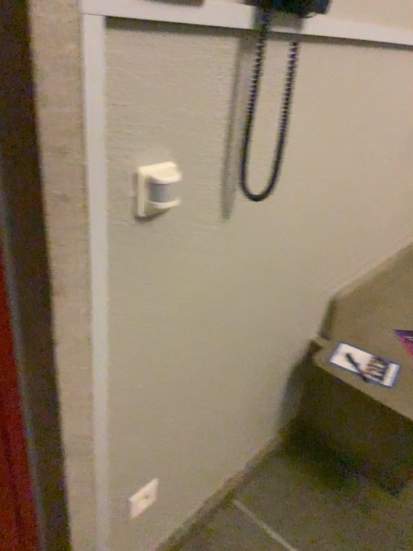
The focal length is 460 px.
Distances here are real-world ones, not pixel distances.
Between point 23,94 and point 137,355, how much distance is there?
1.75 ft

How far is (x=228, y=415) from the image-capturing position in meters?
1.35

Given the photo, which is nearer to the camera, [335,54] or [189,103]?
[189,103]

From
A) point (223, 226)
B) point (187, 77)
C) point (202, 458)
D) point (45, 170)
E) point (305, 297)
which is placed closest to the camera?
point (45, 170)

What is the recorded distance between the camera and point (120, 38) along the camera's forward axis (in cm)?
61

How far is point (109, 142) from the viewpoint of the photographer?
26.2 inches

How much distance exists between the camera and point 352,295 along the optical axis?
173 cm

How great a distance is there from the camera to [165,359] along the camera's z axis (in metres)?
0.99

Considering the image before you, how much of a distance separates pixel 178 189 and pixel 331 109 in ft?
1.76

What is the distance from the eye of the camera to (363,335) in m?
1.65

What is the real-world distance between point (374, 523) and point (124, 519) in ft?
2.89

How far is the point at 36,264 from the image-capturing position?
0.65 meters

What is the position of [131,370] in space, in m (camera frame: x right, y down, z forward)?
(-0.15, 0.20, 0.91)

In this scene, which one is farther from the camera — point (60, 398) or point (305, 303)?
point (305, 303)

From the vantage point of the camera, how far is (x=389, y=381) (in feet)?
4.71

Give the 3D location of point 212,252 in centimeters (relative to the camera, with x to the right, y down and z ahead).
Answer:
(2, -4, 97)

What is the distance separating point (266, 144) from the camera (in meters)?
0.96

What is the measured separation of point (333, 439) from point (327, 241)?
0.81 meters

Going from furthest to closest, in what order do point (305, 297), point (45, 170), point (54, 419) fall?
point (305, 297) > point (54, 419) > point (45, 170)

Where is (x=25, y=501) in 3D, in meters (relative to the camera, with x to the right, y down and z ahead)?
(-0.35, 0.45, 0.89)

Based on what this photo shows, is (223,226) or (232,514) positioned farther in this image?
(232,514)

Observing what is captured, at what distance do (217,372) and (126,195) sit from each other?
622mm

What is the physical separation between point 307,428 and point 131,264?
1294 millimetres
